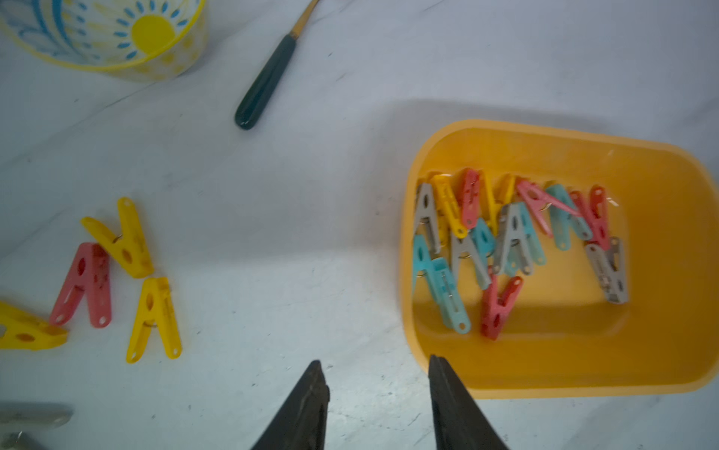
- The yellow clothespin at (126, 247) would fall on which page of a book spread, left or right, if the image is printed mirrored?
= right
- Pushing it away from the image centre, which direction does the bowl at (138, 39) go: right or left?
= left
